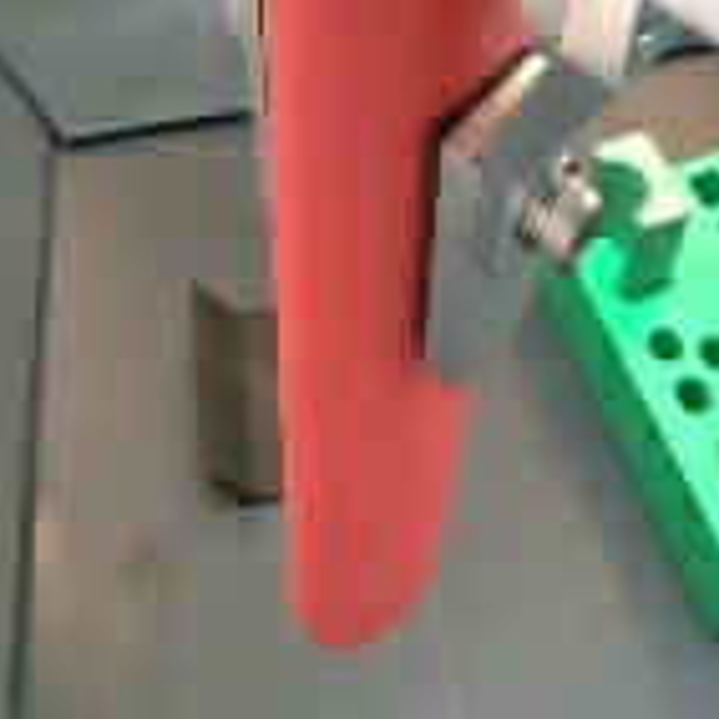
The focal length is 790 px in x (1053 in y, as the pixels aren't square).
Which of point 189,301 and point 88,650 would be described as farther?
point 189,301

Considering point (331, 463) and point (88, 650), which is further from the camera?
point (88, 650)

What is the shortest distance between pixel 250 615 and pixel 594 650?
204 mm

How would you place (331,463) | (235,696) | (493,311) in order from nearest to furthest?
(493,311) < (331,463) < (235,696)

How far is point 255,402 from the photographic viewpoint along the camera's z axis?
538 millimetres

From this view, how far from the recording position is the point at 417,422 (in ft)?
0.524

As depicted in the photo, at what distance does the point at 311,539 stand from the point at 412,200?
0.078 metres

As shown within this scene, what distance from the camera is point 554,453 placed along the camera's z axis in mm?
523

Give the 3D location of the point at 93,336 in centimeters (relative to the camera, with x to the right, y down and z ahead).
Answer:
(-19.5, -1.2, 57.7)

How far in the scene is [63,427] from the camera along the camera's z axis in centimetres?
53.8

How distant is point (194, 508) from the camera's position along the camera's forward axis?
0.506 meters

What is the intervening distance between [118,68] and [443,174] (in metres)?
0.616

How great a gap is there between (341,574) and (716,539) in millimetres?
325

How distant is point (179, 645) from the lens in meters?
0.462

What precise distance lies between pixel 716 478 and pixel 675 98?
33.1 centimetres

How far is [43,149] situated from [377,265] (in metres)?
0.606

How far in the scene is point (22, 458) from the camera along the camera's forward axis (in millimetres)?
514

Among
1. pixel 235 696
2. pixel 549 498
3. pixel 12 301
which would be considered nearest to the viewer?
pixel 235 696

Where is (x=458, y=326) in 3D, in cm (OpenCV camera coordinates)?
(1.7, -0.4, 13.6)

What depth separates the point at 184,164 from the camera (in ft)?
2.176

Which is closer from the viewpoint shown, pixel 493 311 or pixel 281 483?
pixel 493 311

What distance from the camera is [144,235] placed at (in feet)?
2.046

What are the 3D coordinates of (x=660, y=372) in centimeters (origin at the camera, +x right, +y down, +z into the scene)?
(18.5, 0.6, 48.9)
